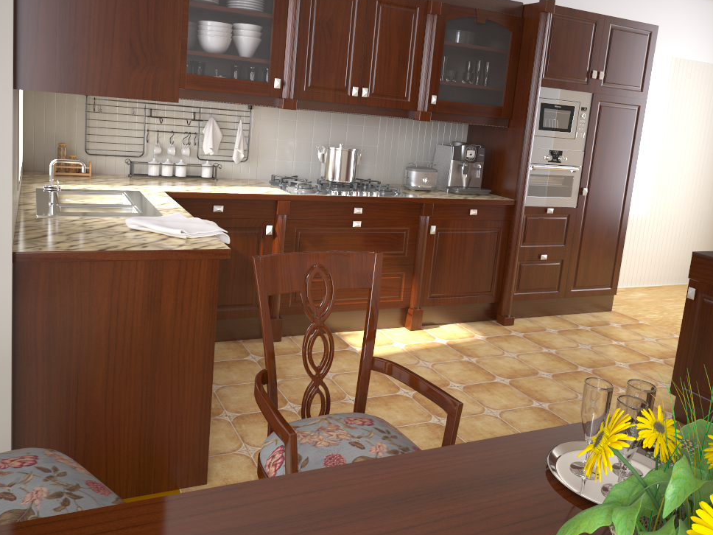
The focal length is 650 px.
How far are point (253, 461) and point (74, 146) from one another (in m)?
2.05

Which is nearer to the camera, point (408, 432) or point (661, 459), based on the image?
point (661, 459)

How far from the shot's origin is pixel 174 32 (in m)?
1.85

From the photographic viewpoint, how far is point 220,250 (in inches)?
81.0

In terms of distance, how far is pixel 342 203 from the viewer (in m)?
3.60

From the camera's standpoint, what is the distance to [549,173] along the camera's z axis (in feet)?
13.8

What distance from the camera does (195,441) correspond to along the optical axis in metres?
2.19

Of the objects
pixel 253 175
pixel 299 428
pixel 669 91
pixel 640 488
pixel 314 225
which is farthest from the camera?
pixel 669 91

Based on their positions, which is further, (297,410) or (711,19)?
(711,19)

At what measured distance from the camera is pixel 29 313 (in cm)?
186

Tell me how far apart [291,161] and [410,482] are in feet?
10.6

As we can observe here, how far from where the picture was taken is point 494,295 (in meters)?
4.25

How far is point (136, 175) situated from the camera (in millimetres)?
3503

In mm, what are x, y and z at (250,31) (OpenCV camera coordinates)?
(-543, -1211, 3258)

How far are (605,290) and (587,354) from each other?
1.02 metres

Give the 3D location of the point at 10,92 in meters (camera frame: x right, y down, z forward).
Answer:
(-0.89, -0.45, 1.65)

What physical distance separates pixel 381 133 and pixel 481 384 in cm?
180

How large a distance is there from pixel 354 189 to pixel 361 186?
0.58 feet

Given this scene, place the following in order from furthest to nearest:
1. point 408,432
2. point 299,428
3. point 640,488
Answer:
point 408,432 → point 299,428 → point 640,488

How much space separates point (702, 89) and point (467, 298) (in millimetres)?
3113

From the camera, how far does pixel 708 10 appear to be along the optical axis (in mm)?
5274

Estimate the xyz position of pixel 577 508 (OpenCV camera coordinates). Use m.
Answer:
(0.31, 0.34, 0.95)
